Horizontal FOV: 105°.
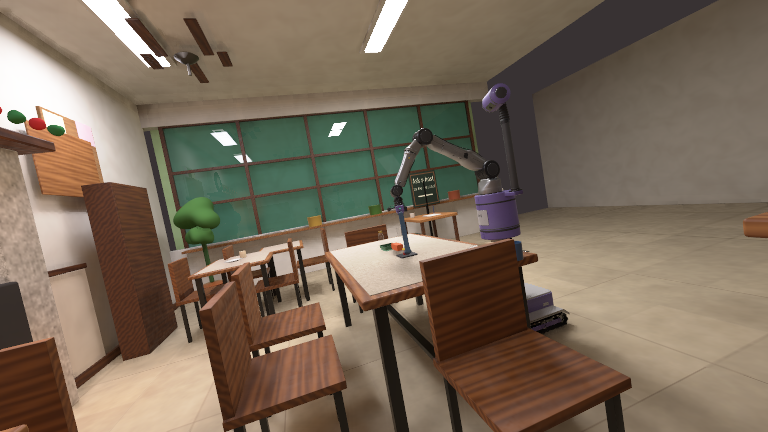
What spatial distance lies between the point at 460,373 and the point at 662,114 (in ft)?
24.674

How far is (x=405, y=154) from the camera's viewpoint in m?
2.053

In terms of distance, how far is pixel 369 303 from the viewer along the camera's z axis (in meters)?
1.268

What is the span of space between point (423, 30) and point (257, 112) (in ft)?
10.506

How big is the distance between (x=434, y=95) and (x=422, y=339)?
562.4cm

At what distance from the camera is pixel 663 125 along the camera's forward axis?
19.220ft

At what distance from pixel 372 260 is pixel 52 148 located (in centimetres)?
273.5

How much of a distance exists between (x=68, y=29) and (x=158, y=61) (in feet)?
2.559

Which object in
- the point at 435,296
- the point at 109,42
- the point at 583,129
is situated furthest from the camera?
the point at 583,129

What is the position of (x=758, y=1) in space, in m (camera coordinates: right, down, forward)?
(5.690, -3.259, 4.473)

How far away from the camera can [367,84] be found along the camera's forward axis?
224.87 inches

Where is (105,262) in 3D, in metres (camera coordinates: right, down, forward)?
(-2.773, 0.463, 2.931)

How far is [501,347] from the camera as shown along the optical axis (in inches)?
48.63

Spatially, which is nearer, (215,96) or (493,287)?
(493,287)

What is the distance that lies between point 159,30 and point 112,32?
1.359 feet

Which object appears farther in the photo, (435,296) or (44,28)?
(44,28)

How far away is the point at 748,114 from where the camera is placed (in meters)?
4.779

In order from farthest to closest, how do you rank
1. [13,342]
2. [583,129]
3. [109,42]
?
[583,129] → [109,42] → [13,342]

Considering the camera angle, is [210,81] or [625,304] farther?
[210,81]

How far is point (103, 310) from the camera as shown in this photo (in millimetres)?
3158

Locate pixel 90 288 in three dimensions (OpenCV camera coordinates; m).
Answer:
(-3.024, 0.747, 3.033)

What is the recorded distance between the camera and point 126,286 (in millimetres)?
2983

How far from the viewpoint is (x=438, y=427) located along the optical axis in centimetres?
145.6
